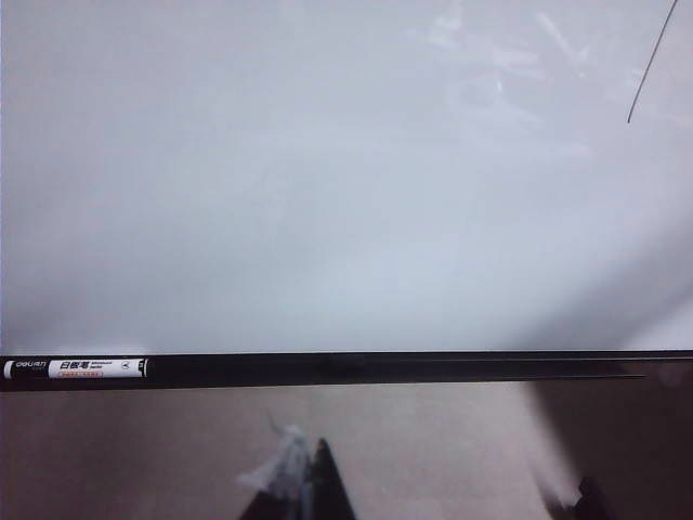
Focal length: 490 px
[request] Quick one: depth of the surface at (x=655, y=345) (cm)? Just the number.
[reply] 51.8
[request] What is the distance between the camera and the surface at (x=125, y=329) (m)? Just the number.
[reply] 0.415
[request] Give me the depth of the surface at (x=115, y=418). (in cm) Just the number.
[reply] 119.4
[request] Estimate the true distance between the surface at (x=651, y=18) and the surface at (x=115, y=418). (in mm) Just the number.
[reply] 1282
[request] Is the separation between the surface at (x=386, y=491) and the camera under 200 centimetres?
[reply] Yes
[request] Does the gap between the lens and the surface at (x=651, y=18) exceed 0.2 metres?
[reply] Yes
